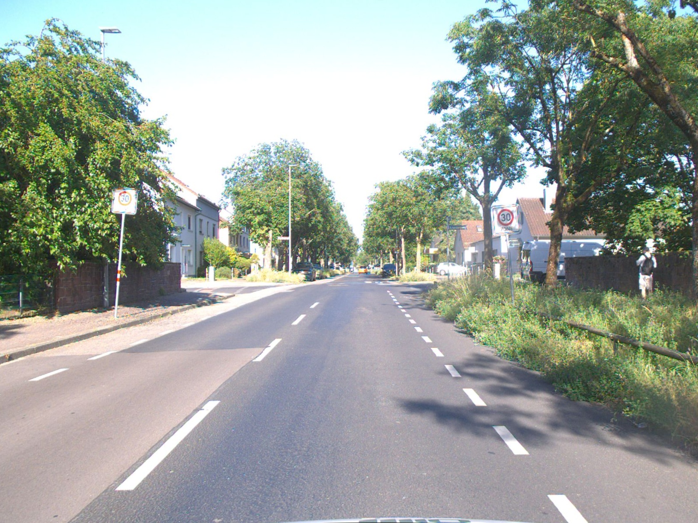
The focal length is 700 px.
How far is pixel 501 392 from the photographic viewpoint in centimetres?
829

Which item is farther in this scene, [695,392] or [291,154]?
[291,154]

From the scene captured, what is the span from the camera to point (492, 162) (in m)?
29.0

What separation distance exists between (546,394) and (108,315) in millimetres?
15376

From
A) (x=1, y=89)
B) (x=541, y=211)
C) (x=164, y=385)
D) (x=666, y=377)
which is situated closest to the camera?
(x=666, y=377)

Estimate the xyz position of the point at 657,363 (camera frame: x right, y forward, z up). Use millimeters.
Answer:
(3484, 7831, -1095)

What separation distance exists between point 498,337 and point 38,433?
8643mm

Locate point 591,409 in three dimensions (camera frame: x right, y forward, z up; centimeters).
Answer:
(263, 755, -153)

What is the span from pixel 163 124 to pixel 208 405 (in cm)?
1287

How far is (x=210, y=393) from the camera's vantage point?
8.20 m

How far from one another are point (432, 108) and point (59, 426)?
55.7ft

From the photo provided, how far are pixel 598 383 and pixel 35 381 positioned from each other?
728cm

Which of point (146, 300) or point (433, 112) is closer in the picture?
point (433, 112)

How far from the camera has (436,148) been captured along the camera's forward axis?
98.6 feet

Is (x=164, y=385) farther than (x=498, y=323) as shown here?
No

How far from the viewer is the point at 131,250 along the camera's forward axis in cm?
2239

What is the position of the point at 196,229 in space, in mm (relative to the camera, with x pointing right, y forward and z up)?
(-14032, 65789, 2821)

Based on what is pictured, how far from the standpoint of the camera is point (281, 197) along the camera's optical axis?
183 feet

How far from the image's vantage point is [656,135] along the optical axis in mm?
21716

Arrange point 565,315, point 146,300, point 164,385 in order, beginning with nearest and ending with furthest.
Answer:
1. point 164,385
2. point 565,315
3. point 146,300

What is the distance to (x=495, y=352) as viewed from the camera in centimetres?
1204

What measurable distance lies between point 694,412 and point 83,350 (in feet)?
36.1

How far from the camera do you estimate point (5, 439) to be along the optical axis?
255 inches
